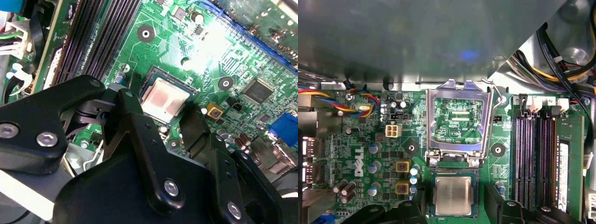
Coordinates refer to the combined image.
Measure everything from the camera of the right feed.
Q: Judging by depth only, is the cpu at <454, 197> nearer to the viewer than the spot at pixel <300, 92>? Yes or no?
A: no
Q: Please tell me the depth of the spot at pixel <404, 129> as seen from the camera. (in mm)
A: 162 millimetres
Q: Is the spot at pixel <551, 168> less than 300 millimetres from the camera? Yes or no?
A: yes
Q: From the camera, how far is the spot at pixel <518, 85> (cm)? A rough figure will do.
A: 17 centimetres
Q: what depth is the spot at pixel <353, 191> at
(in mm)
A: 161 millimetres
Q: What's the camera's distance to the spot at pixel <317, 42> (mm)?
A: 77 millimetres
